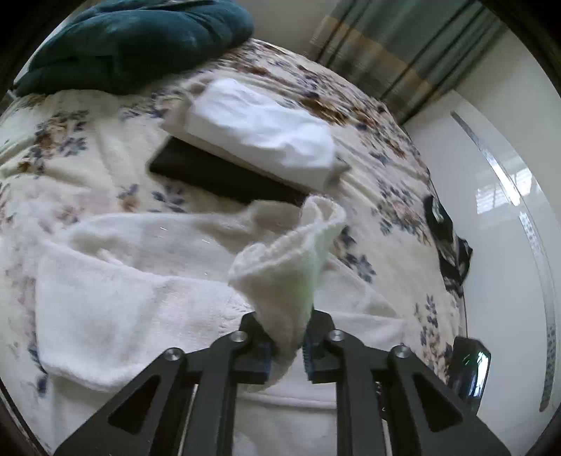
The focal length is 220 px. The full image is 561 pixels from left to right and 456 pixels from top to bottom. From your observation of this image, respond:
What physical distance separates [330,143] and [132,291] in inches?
12.18

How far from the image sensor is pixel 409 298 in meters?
0.321

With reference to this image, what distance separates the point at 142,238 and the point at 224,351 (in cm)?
18.1

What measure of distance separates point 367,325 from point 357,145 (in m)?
0.410

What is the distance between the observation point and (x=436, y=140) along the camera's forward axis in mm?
782

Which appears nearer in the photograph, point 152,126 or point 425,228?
point 152,126

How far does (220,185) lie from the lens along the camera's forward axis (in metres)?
0.257

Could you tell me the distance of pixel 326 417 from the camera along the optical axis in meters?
0.185

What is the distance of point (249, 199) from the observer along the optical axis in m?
0.275

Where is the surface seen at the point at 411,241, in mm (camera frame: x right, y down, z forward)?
(271, 5, 386)

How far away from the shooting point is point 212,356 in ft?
0.224

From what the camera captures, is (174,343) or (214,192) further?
(214,192)

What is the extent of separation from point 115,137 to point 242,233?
0.265 metres

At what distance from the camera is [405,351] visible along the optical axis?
65 mm

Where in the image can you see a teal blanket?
[133, 38]

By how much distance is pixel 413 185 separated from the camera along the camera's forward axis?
1.700 ft

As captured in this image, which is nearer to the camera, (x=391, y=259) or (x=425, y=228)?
(x=391, y=259)

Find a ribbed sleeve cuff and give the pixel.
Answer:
[291,267]

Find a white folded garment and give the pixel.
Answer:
[260,129]

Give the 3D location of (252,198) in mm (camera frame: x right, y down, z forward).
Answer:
(-36, -52, 272)
